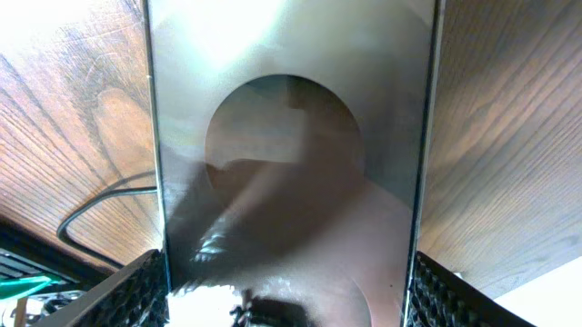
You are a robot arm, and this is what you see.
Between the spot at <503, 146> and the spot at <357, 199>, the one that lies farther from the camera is the spot at <503, 146>.
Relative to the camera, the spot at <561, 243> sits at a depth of 0.447 m.
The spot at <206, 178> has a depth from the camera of 0.090 m.
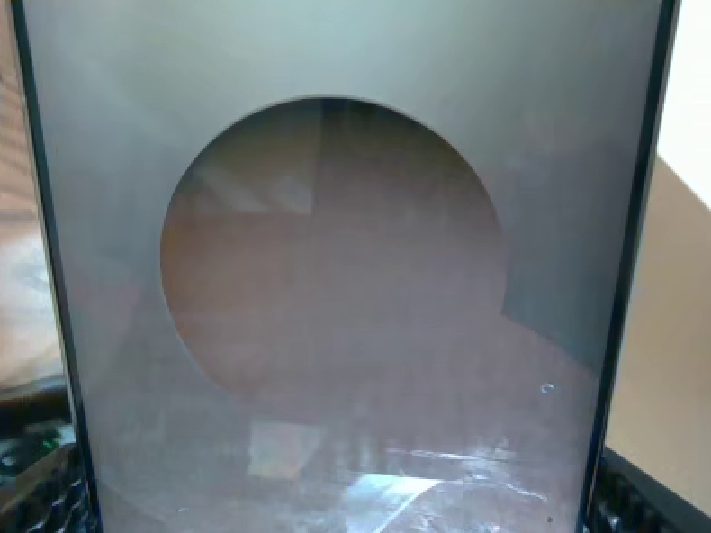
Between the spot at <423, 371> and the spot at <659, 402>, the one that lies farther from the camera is the spot at <659, 402>.
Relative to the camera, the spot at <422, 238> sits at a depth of 0.077 m.
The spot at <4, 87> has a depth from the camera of 0.214 m.
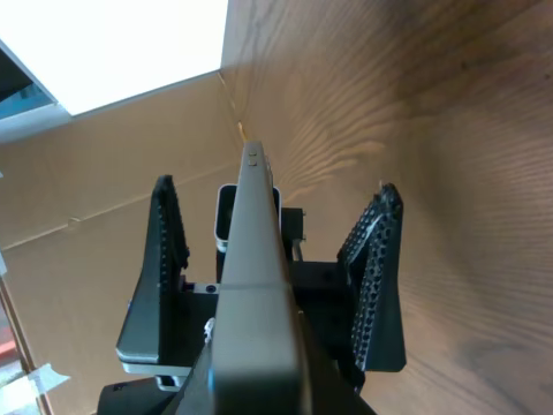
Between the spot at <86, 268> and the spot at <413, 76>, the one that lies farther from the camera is the spot at <86, 268>.
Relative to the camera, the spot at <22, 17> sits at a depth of 0.495 m.
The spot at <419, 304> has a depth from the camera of 0.403 m.
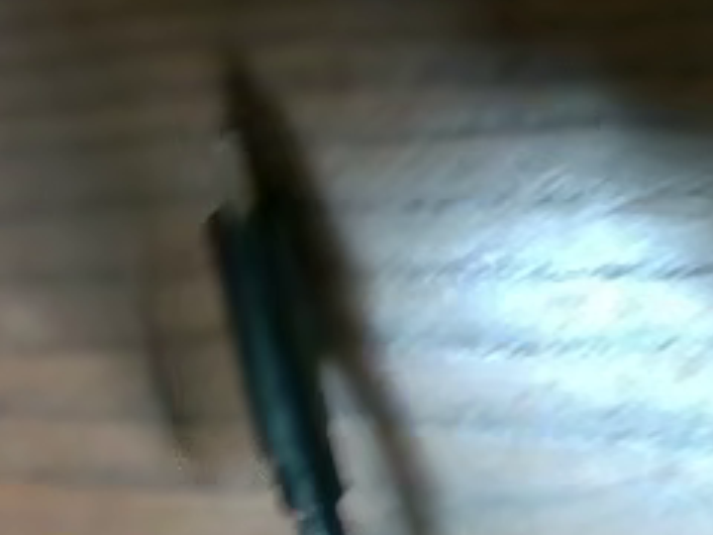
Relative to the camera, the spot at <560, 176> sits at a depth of 0.086 m.
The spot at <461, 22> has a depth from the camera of 0.081 m.
